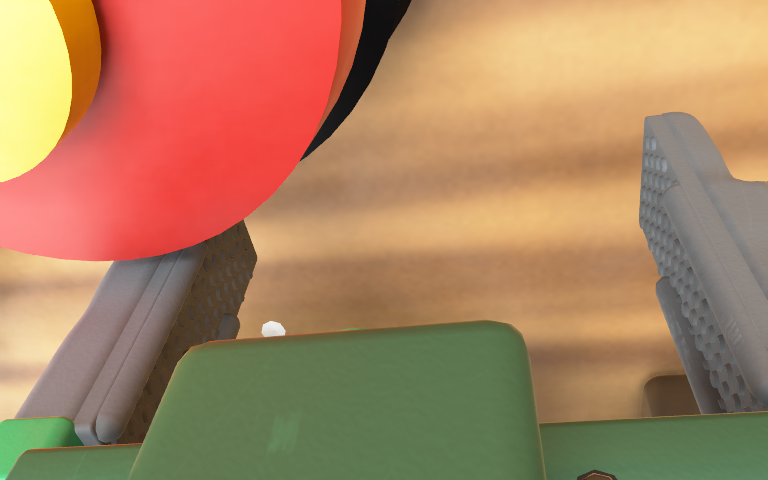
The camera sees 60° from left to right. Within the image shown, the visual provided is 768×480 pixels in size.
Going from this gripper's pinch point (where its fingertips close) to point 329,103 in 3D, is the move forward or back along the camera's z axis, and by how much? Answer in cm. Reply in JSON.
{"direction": "back", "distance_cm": 5.8}

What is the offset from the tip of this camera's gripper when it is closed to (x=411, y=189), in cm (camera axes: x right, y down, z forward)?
(-0.2, -0.5, 5.7)

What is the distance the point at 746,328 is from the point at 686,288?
3.0cm

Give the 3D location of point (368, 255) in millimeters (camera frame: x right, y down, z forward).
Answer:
(-5, 5, 232)

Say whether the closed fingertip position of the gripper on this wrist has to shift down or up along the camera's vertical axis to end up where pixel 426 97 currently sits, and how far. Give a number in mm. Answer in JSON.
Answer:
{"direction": "up", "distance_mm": 31}

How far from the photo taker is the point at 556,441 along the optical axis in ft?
0.230

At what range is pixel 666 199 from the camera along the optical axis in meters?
0.119

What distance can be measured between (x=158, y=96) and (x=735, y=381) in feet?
0.303

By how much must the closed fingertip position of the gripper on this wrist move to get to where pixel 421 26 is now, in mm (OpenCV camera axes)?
(-1, -48, 25)

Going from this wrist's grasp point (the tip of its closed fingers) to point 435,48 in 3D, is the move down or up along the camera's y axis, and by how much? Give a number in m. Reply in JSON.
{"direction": "up", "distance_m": 0.043}

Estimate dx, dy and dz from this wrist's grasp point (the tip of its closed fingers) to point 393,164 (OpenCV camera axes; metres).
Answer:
(-0.008, -0.013, 0.052)

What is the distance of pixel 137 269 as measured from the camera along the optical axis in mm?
127

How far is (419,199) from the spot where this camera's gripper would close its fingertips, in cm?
5.9

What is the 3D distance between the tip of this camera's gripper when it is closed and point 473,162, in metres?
0.054

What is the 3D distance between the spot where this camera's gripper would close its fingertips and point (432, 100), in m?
0.048

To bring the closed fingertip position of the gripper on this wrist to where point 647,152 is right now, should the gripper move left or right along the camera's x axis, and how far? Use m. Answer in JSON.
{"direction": "right", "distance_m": 0.045}

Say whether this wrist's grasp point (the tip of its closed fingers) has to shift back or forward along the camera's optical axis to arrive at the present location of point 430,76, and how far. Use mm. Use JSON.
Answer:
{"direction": "forward", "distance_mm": 33}

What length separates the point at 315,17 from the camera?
0.087 metres

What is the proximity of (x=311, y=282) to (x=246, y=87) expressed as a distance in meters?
0.157

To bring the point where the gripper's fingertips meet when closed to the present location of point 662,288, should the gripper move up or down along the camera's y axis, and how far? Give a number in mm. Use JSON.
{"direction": "down", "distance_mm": 21}
